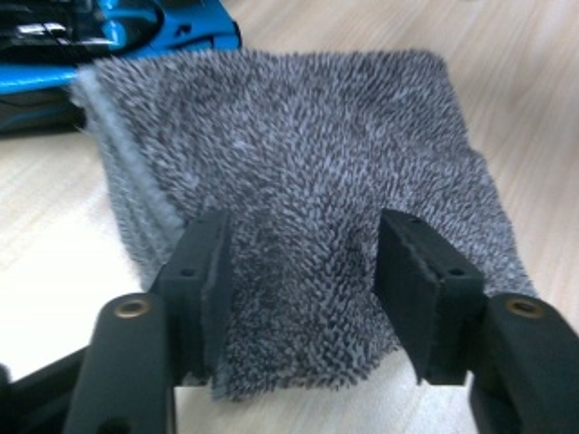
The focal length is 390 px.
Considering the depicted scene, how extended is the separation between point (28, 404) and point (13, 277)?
0.08m

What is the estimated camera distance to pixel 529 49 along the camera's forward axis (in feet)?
0.78

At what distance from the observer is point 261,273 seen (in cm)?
10.0

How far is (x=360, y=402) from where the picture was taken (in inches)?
5.05

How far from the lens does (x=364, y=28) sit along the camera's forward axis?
206 mm

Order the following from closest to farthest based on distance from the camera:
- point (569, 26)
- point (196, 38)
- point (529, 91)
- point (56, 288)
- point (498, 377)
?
point (498, 377)
point (56, 288)
point (196, 38)
point (529, 91)
point (569, 26)

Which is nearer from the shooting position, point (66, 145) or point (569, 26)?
point (66, 145)

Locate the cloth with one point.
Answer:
(292,163)

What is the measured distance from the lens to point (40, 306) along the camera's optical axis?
0.376 feet

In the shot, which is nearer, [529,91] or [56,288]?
[56,288]

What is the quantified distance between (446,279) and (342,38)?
0.536ft

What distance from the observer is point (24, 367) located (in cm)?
10.7

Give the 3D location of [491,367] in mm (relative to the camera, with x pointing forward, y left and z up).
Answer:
(66, -33, -25)

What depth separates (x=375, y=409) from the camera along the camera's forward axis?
0.422 ft

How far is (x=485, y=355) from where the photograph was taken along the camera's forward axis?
0.07m

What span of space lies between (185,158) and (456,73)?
0.556 feet

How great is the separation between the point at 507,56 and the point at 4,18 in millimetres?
241

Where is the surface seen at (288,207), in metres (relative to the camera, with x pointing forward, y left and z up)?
(0.104, 0.000, 0.003)
